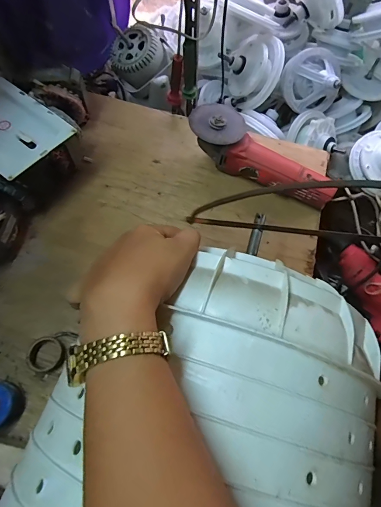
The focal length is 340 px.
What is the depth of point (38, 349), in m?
0.48
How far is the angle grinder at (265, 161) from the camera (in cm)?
62.9
